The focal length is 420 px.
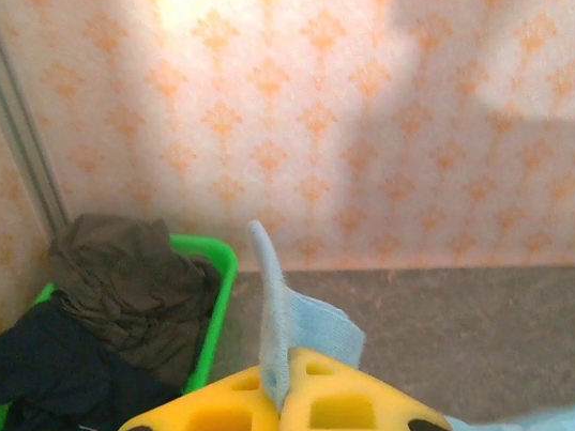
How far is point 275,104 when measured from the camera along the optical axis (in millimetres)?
609

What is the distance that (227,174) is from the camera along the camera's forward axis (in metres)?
0.676

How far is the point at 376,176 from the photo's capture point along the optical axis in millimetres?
692

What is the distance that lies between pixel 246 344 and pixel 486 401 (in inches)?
13.66

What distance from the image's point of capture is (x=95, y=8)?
51.7 centimetres

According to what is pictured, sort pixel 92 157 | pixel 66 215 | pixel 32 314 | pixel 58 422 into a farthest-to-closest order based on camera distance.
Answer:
pixel 66 215, pixel 92 157, pixel 32 314, pixel 58 422

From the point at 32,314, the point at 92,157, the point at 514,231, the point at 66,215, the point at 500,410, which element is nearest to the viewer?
the point at 32,314

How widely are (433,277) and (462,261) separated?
7.6cm

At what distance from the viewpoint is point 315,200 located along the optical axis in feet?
2.338

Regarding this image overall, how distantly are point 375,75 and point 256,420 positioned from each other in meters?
0.588

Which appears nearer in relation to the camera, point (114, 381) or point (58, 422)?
point (58, 422)

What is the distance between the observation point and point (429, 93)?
0.611 m

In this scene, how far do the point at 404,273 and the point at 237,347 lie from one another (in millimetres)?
333

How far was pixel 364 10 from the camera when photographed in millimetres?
540

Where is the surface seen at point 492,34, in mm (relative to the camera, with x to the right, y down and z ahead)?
(273, -242, 567)

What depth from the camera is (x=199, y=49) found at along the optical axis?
0.556 meters

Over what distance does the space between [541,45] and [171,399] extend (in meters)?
0.689

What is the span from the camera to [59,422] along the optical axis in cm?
47.6

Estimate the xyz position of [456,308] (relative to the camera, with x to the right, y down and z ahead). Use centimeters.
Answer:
(28.4, 15.6, 71.0)

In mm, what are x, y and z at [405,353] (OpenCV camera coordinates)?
(178, 209, 638)

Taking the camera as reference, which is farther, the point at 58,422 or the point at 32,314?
the point at 32,314

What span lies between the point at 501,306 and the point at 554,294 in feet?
0.356
